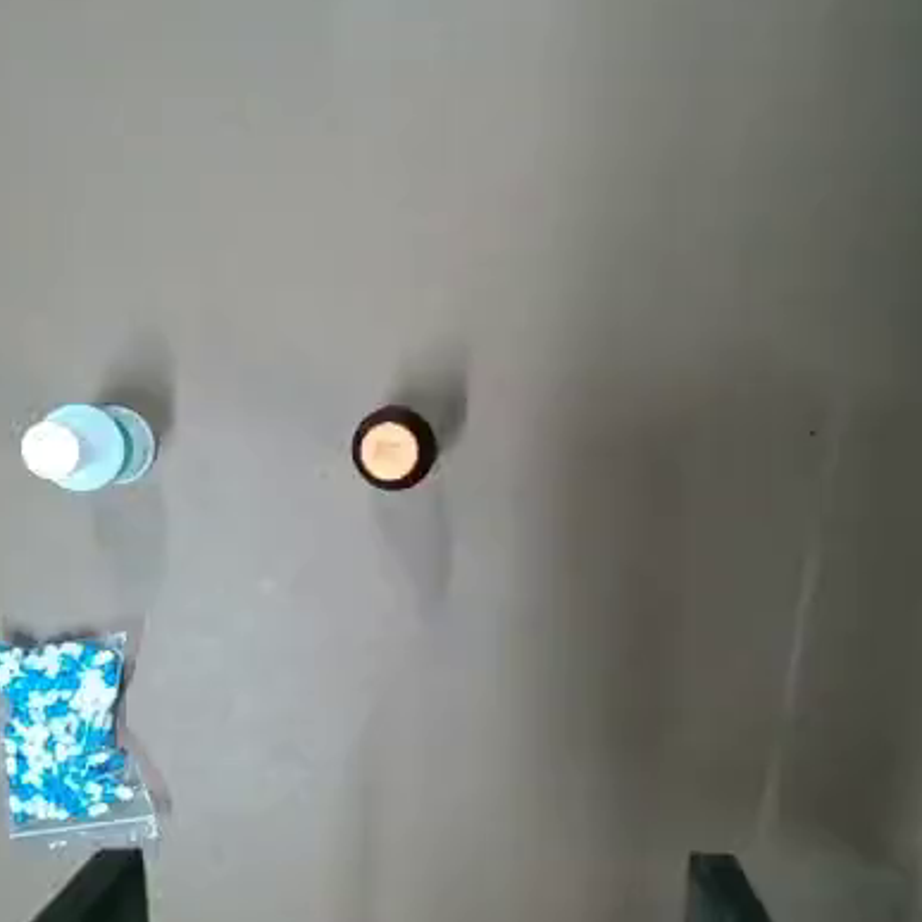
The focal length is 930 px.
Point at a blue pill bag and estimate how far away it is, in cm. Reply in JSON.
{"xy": [72, 780], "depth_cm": 57.9}
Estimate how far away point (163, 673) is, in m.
0.577
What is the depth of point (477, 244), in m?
0.541
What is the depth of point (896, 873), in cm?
61.1
